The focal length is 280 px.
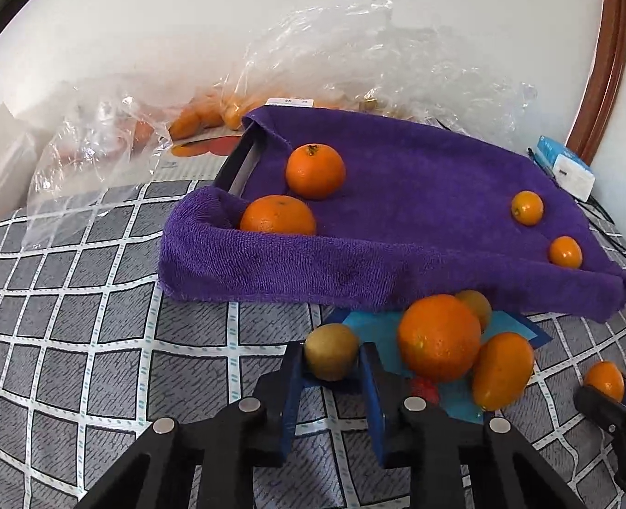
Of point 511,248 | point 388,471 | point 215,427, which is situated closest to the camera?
point 215,427

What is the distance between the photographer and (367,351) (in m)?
0.104

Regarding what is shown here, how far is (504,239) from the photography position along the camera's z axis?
192 millimetres

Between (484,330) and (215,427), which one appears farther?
(484,330)

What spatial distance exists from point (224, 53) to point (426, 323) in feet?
1.368

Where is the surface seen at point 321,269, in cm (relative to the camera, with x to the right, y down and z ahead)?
(0.4, 0.7, 12.9)

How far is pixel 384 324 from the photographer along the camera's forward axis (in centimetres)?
13.7

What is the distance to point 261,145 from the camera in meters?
0.237

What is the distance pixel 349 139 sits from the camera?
10.59 inches

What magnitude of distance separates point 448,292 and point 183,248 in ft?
0.445

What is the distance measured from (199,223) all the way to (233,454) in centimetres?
10.0

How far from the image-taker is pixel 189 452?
2.31 inches

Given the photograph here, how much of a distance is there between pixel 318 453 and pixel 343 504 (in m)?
0.024

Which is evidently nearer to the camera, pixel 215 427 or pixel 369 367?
pixel 215 427

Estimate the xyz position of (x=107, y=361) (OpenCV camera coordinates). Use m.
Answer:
(-0.104, 0.050, 0.107)

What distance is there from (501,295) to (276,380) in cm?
13.4

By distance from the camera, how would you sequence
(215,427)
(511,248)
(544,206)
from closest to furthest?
(215,427) → (511,248) → (544,206)

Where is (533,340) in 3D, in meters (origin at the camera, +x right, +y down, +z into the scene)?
(0.139, 0.052, 0.134)

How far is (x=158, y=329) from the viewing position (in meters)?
0.121

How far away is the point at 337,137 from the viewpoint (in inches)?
10.53

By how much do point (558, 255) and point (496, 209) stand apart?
0.245 feet

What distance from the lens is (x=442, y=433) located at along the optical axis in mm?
58

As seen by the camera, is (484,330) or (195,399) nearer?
(195,399)
